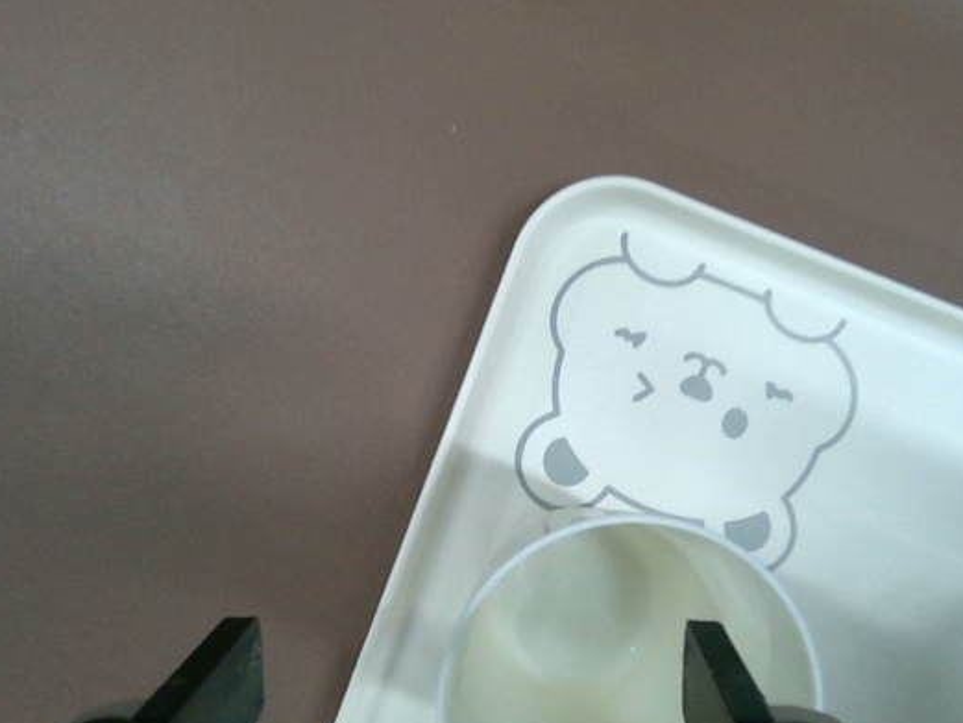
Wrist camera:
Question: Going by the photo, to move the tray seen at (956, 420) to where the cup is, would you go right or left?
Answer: Left

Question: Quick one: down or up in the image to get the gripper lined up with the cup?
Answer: Down

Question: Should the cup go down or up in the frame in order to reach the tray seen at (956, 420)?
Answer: Up

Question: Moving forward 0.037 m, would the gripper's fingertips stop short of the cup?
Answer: Yes

